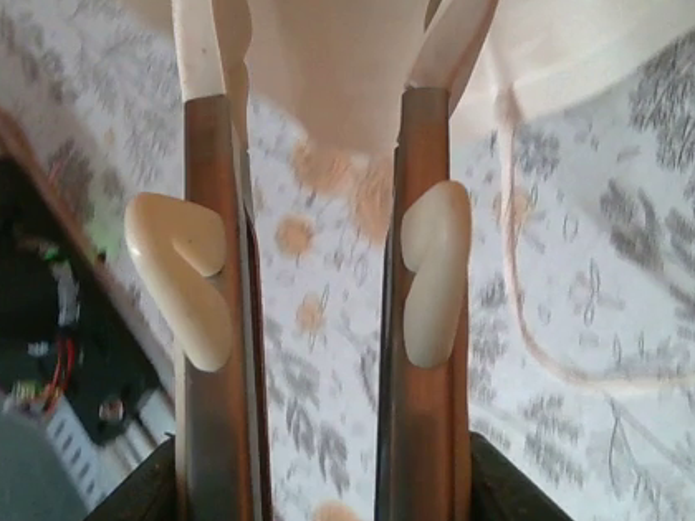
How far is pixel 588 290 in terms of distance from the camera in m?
0.239

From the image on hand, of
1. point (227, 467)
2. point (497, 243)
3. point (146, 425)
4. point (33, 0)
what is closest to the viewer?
point (227, 467)

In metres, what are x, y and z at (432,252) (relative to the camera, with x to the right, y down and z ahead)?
(0.010, -0.001, 0.074)

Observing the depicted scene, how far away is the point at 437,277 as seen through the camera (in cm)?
7.3

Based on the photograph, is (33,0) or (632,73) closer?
(632,73)

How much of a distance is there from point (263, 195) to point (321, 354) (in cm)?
8.2

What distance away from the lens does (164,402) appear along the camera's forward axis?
35.8cm

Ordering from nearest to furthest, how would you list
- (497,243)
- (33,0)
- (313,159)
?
1. (497,243)
2. (313,159)
3. (33,0)

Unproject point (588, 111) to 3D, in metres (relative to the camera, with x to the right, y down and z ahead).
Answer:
(0.085, -0.053, 0.234)

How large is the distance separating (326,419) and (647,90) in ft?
0.630

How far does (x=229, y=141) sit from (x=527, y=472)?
214 millimetres

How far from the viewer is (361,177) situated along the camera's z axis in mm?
285

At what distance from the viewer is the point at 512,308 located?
10.00 inches

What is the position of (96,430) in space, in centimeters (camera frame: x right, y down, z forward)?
(-15.2, 10.3, 38.1)

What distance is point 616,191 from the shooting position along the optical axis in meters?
0.231

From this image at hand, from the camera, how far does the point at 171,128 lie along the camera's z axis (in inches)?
13.58

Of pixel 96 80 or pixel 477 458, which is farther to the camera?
pixel 96 80

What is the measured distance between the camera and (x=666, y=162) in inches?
8.75

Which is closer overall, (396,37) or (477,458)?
(477,458)

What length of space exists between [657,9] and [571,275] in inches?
3.73

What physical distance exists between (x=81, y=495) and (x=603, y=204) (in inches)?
14.04

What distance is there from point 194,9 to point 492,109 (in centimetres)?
17.8

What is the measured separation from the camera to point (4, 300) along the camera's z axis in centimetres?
34.0
